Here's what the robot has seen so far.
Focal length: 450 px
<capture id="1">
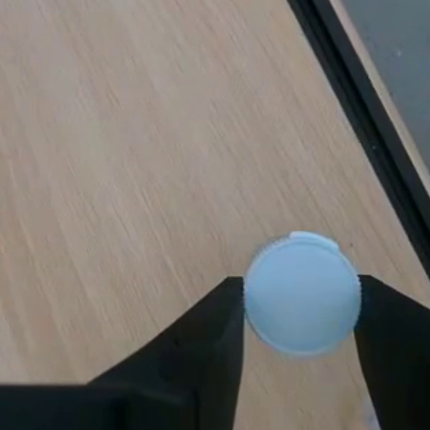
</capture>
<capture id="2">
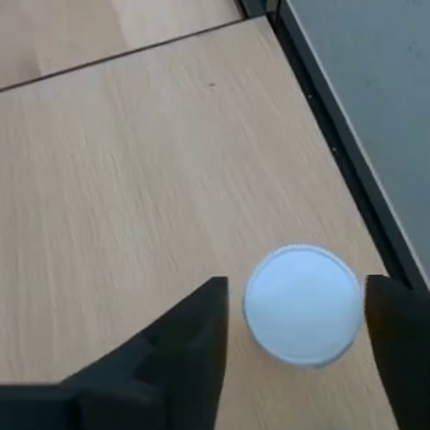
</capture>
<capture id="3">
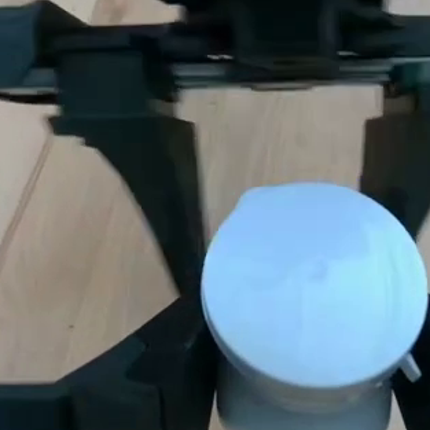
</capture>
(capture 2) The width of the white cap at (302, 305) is 2.5cm.
